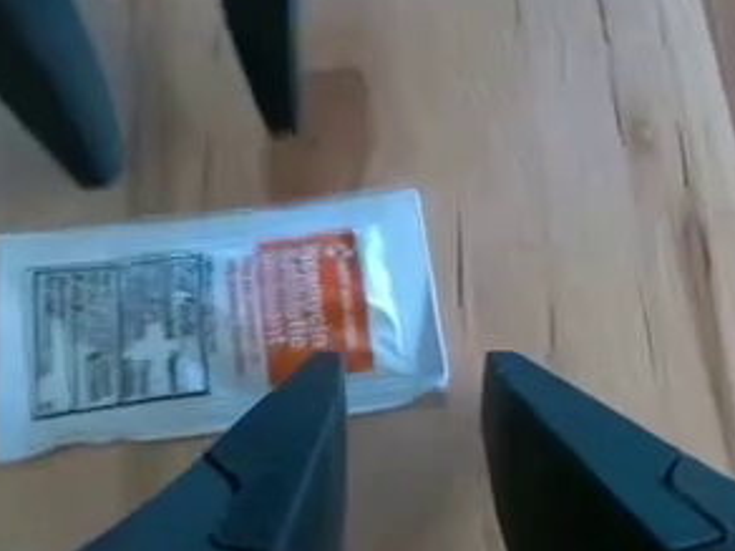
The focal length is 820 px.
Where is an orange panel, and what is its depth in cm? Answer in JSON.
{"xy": [310, 303], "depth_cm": 12.2}
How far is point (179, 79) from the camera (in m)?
0.14
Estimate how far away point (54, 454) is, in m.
0.12
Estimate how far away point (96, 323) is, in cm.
12.2
